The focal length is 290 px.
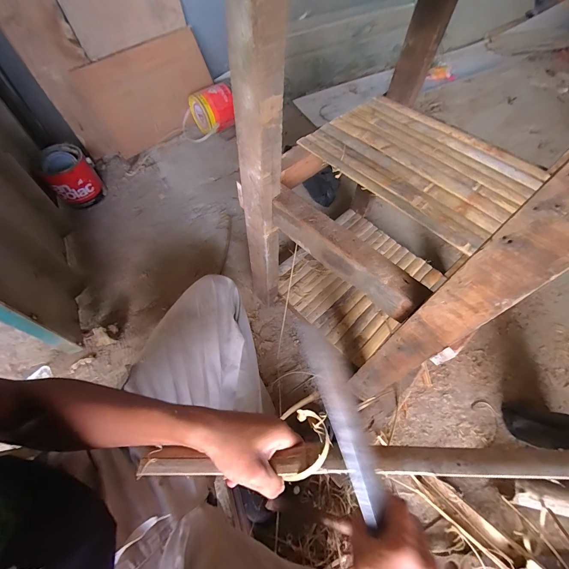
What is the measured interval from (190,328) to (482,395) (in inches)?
29.10

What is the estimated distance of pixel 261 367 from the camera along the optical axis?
2.601 ft

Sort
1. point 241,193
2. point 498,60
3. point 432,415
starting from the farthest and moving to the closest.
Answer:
point 498,60 > point 432,415 > point 241,193

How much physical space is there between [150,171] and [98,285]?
51.2 centimetres

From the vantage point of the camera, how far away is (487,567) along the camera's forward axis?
55.8cm

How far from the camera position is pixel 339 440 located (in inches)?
11.77

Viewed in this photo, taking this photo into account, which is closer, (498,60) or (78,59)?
(78,59)

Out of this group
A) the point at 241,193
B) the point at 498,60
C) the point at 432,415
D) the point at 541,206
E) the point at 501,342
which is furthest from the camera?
the point at 498,60

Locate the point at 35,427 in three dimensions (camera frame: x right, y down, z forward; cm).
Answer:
(-27.5, 15.8, 32.6)

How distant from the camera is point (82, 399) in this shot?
0.329 metres

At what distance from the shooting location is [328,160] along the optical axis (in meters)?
0.552

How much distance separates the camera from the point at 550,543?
23.72 inches

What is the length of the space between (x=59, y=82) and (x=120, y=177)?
1.052ft

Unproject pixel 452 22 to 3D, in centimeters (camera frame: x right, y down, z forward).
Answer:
(88.7, -138.4, 155.5)

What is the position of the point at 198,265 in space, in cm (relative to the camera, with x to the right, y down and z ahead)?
(-27.7, -6.3, 94.6)

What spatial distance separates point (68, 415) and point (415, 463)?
1.245 ft

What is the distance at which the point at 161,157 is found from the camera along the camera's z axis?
1159mm

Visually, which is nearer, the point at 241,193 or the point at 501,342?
the point at 241,193

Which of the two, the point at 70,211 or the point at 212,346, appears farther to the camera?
the point at 70,211

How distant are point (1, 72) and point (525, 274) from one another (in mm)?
1541

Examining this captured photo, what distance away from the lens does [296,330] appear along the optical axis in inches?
32.36

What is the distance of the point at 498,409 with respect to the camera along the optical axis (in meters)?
0.739

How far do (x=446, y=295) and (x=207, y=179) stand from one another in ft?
3.232
